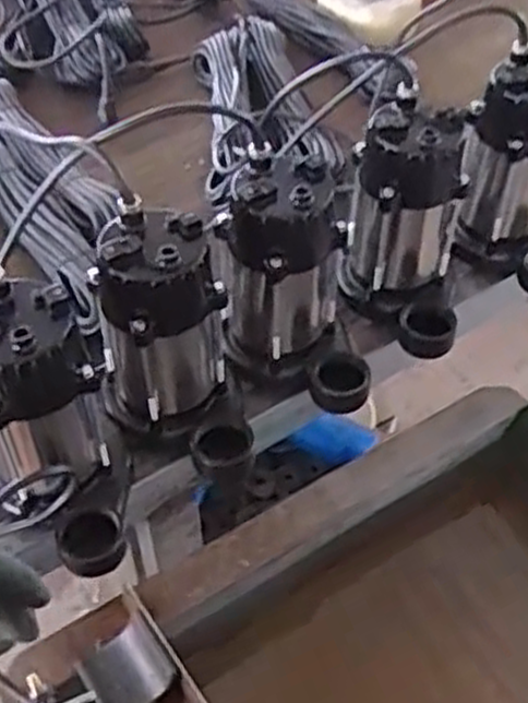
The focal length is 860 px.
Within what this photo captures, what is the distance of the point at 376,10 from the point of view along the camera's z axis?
1.185m

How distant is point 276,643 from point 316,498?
15.0 cm

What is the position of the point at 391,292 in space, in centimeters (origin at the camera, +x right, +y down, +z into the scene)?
(12.7, -5.9, 87.1)

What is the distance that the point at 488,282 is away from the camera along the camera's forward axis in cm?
92.3

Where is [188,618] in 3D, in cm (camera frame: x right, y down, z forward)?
(-6.1, 21.6, 68.8)

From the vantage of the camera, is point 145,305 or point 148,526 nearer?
point 145,305

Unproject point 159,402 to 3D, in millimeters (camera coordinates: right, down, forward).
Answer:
(-90, 44, 745)

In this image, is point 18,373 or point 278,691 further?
point 278,691

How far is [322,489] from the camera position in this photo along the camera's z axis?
2.475ft

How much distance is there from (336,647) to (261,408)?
0.231 m

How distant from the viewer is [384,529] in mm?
835

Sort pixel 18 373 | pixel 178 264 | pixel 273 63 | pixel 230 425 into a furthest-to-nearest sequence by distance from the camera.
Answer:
pixel 273 63 > pixel 230 425 > pixel 178 264 > pixel 18 373

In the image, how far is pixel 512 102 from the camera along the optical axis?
82.2cm

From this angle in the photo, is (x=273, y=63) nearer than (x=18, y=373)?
No

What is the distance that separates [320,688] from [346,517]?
0.523 feet

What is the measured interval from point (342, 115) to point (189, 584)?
58.4cm

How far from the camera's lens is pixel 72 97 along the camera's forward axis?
3.686 ft

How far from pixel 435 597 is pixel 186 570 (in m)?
0.255

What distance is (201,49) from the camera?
1143 mm

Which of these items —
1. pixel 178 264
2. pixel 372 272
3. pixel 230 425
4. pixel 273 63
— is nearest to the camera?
pixel 178 264

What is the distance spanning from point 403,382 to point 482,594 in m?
0.864

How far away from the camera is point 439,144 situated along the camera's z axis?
760 millimetres

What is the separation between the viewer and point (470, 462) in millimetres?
831
